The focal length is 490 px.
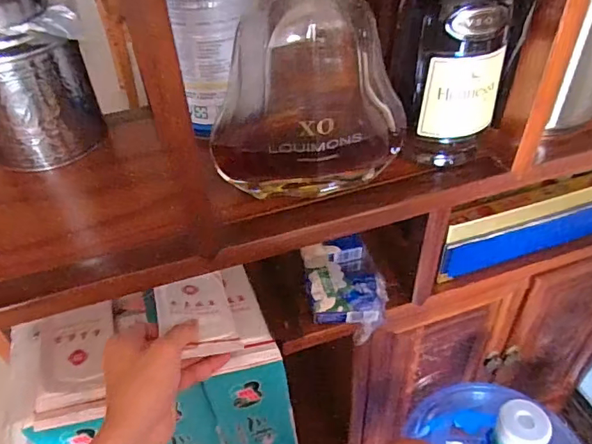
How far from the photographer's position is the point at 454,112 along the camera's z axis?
444 mm

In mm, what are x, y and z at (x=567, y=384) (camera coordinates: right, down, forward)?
(495, 298, 909)

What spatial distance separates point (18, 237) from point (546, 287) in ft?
2.083

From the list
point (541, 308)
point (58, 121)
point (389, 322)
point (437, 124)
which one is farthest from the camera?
point (541, 308)

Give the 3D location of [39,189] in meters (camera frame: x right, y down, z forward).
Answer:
(-0.280, -0.035, 0.533)

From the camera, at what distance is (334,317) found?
0.537 meters

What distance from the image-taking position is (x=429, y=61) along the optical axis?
16.56 inches

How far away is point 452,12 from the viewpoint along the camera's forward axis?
1.338ft

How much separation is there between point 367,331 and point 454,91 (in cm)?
25.6

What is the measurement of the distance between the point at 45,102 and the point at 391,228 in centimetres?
39.8

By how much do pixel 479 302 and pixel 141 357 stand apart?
42.6cm

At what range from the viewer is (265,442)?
62.8 centimetres

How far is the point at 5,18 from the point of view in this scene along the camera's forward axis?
1.484 feet

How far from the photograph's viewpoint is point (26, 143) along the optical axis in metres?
0.504

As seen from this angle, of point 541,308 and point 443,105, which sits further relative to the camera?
point 541,308

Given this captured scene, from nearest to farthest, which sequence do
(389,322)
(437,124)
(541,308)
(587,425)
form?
(437,124)
(389,322)
(541,308)
(587,425)

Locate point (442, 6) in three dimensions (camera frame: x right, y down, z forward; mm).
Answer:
(120, -177, 410)

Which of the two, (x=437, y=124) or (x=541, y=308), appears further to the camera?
(x=541, y=308)

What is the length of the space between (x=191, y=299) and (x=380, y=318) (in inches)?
8.11

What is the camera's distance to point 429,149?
0.497 metres

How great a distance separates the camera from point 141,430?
0.380 metres

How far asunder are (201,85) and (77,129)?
5.90 inches

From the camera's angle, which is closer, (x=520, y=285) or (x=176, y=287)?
(x=176, y=287)
